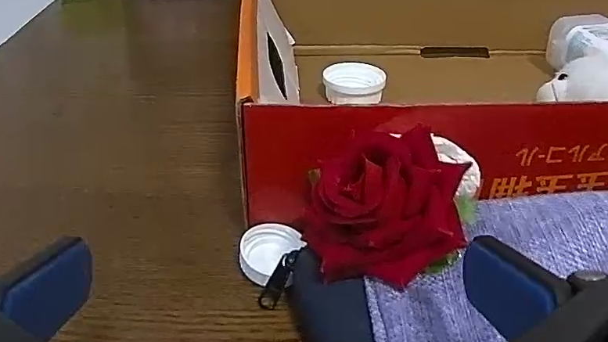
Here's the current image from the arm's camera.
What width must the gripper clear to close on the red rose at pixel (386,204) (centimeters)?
5.2 centimeters

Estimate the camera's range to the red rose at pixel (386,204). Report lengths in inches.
7.3 inches

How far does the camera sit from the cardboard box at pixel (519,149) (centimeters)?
23.7 centimeters

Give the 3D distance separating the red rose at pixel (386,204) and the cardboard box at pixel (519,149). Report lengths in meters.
0.087 meters

